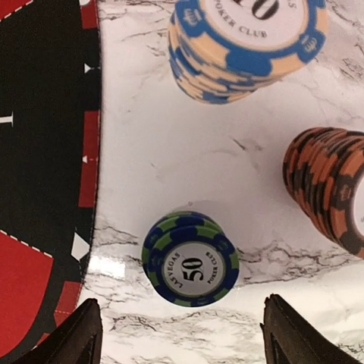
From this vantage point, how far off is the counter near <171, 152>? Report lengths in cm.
11.4

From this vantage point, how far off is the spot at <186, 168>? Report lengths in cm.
11.5

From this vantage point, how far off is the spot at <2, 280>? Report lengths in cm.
12.5

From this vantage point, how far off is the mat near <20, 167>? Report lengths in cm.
11.4

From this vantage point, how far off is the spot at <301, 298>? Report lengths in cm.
12.5

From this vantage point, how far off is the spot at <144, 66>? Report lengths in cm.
10.9

